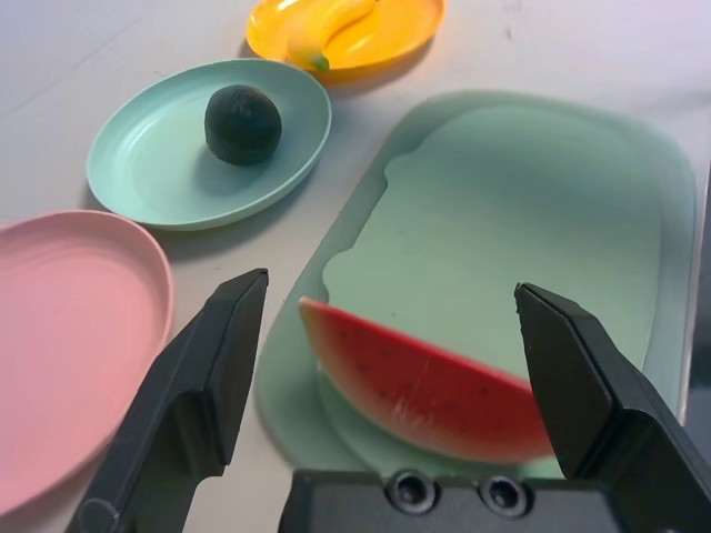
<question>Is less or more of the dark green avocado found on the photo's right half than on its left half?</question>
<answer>less</answer>
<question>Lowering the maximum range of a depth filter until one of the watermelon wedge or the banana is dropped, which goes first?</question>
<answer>the banana</answer>
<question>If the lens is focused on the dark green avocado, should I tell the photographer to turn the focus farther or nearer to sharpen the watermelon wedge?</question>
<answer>nearer</answer>
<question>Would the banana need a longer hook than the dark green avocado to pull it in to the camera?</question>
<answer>yes</answer>
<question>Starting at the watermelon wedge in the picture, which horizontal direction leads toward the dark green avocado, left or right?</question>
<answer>left</answer>
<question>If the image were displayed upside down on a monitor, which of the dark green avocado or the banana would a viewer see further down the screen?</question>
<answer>the banana</answer>
